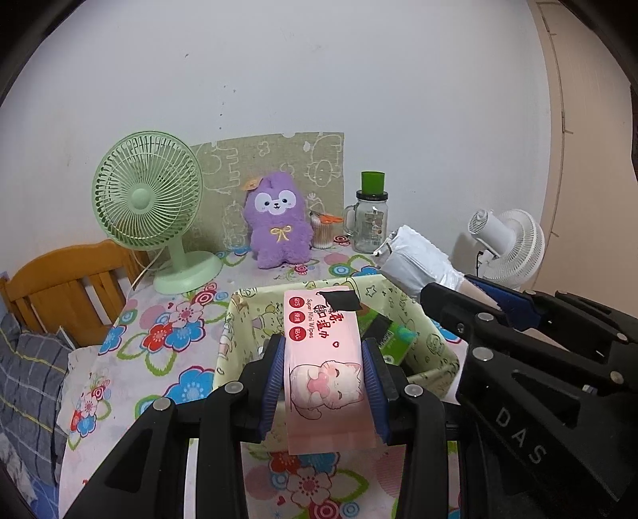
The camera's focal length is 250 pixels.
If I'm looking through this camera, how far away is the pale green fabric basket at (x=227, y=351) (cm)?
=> Roughly 19.6 centimetres.
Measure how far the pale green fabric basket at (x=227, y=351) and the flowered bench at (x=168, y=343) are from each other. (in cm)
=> About 20.4 centimetres apart.
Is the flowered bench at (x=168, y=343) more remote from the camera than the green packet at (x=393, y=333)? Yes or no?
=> yes
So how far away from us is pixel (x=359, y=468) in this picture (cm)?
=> Roughly 17.8 centimetres.
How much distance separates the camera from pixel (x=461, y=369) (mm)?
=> Around 267 millimetres.
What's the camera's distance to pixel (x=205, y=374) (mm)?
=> Close to 276 millimetres.
